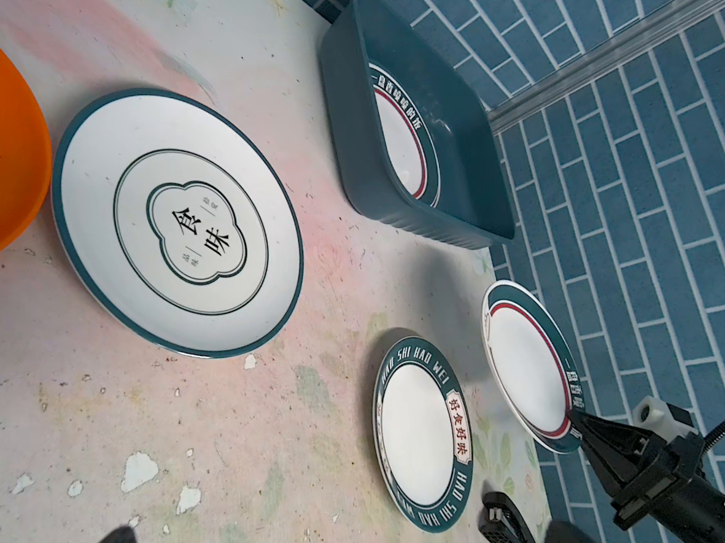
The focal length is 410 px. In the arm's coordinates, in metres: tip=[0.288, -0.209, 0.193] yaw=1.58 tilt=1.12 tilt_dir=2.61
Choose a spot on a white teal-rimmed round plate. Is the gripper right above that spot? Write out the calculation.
White teal-rimmed round plate: pixel (177, 224)
Spot straight below the gripper: (67, 521)
Gap right in the image ≈ 0.026 m
Gap up in the image ≈ 0.172 m
Image right, in the arm's axes = (cos(yaw), sin(yaw)) = (cos(1.58), sin(1.58)) = (-0.009, 1.000)
Image up, in the arm's axes = (-sin(yaw), cos(yaw)) = (-1.000, -0.009)
Move = gap right × image right + gap up × image up = 0.026 × (-0.009, 1.000) + 0.172 × (-1.000, -0.009) = (-0.172, 0.024) m
Goal = tip + move = (0.288, -0.209) + (-0.172, 0.024) = (0.116, -0.185) m
Length of the move = √((-0.172)² + 0.024²) = 0.174 m
Lined up (within 0.02 m)? 0.174 ≥ 0.02, so no
